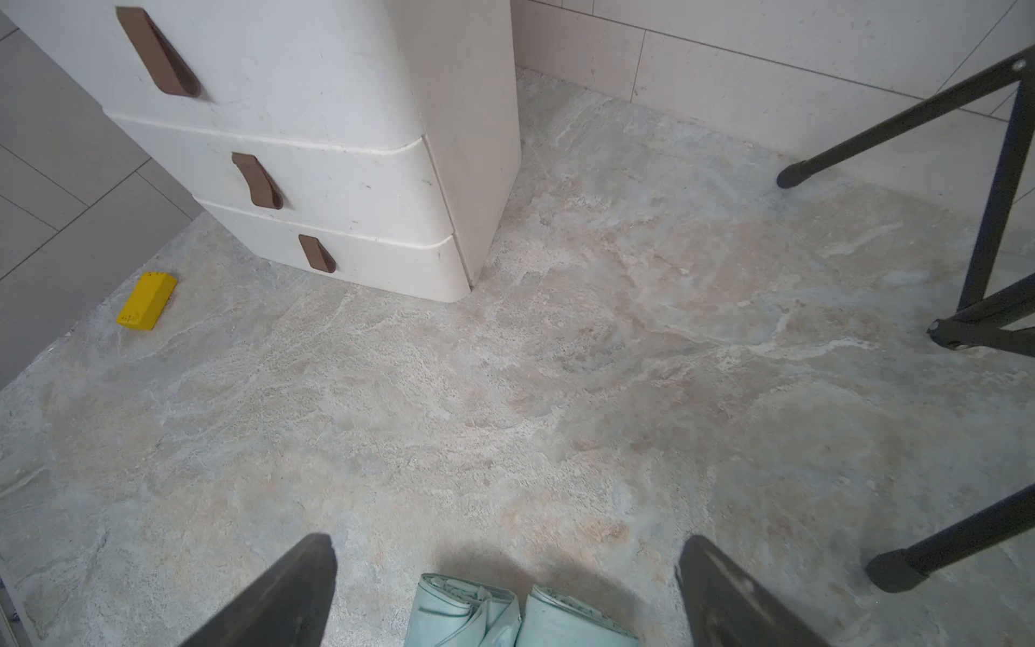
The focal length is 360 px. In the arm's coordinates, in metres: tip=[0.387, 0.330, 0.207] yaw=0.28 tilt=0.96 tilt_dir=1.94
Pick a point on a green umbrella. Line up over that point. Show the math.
Green umbrella: at (461, 614)
Where the gripper would land: (536, 548)
Offset right in the picture ≈ -0.045 m
Offset up in the picture ≈ -0.032 m
Picture right, in the arm's axes = (cos(yaw), sin(yaw)) = (cos(0.28), sin(0.28)) = (0.961, 0.276)
Picture up, in the arm's axes = (-sin(yaw), cos(yaw)) = (-0.276, 0.961)
Move = offset right × picture right + offset up × picture up = -0.045 × (0.961, 0.276) + (-0.032) × (-0.276, 0.961) = (-0.034, -0.043) m
New position = tip + move = (0.387, 0.330) + (-0.034, -0.043) = (0.353, 0.287) m
Length of the move = √((-0.034)² + (-0.043)²) = 0.055 m
Lined up to begin with (within 0.02 m)? 0.055 ≥ 0.02, so no
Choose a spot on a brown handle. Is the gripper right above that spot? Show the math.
Brown handle: at (267, 198)
Where the gripper would land: (536, 548)
Offset right in the picture ≈ -0.186 m
Offset up in the picture ≈ 0.214 m
Picture right, in the arm's axes = (cos(yaw), sin(yaw)) = (cos(0.28), sin(0.28)) = (0.961, 0.276)
Picture up, in the arm's axes = (-sin(yaw), cos(yaw)) = (-0.276, 0.961)
Move = offset right × picture right + offset up × picture up = -0.186 × (0.961, 0.276) + 0.214 × (-0.276, 0.961) = (-0.238, 0.154) m
New position = tip + move = (0.387, 0.330) + (-0.238, 0.154) = (0.149, 0.484) m
Length of the move = √((-0.238)² + 0.154²) = 0.283 m
Lined up (within 0.02 m)? 0.283 ≥ 0.02, so no
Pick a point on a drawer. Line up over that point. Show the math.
Drawer: at (411, 270)
Where the gripper would land: (536, 548)
Offset right in the picture ≈ -0.100 m
Offset up in the picture ≈ 0.202 m
Picture right, in the arm's axes = (cos(yaw), sin(yaw)) = (cos(0.28), sin(0.28)) = (0.961, 0.276)
Picture up, in the arm's axes = (-sin(yaw), cos(yaw)) = (-0.276, 0.961)
Move = offset right × picture right + offset up × picture up = -0.100 × (0.961, 0.276) + 0.202 × (-0.276, 0.961) = (-0.152, 0.167) m
New position = tip + move = (0.387, 0.330) + (-0.152, 0.167) = (0.235, 0.497) m
Length of the move = √((-0.152)² + 0.167²) = 0.226 m
Lined up to begin with (within 0.02 m)? 0.226 ≥ 0.02, so no
